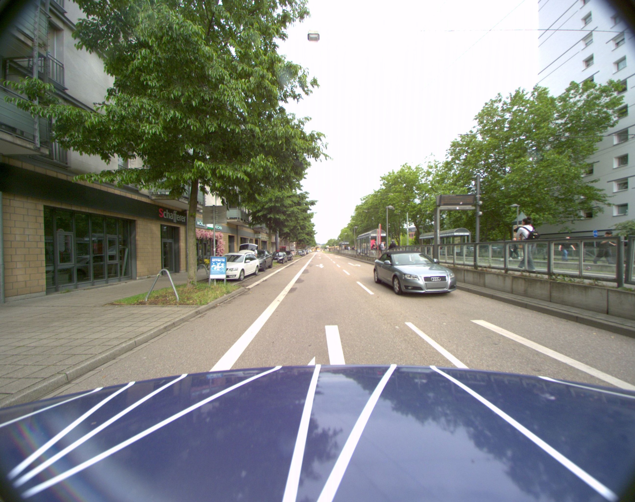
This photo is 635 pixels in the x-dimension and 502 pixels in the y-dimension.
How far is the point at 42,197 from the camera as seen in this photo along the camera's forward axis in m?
7.09

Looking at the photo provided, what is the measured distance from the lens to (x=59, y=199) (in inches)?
298

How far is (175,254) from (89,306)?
828 centimetres

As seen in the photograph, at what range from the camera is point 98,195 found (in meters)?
8.91

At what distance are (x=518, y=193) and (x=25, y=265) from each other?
4326 centimetres

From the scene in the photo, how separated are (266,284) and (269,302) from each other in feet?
13.3

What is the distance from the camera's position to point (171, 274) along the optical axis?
14121 mm

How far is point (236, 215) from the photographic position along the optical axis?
69.9 feet

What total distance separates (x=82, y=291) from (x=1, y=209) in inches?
145

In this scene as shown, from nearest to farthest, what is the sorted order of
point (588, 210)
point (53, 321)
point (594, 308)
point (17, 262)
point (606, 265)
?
point (594, 308) → point (53, 321) → point (17, 262) → point (606, 265) → point (588, 210)

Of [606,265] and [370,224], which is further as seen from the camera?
[370,224]

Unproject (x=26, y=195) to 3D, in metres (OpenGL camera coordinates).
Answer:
(-8.78, 1.73, -6.69)

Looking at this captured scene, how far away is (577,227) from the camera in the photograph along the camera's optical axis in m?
29.7

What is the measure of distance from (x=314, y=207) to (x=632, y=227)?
28.5 m

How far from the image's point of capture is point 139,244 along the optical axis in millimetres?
11134

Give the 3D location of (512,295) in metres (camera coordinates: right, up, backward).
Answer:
(5.28, -1.14, -6.07)

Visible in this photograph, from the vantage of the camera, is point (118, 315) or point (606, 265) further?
point (606, 265)

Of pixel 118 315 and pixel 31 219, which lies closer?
pixel 118 315

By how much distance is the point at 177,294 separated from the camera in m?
7.53

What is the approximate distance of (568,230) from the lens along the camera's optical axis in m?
30.8

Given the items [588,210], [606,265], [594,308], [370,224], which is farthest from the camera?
[370,224]

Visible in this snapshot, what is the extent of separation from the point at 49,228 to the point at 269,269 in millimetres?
13056

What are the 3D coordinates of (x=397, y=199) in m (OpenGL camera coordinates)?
(14.34, 9.77, -40.43)
